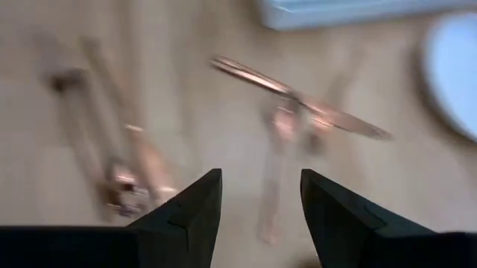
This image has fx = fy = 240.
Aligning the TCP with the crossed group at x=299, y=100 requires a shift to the right.
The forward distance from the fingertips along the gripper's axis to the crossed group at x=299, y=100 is 18.8 cm.
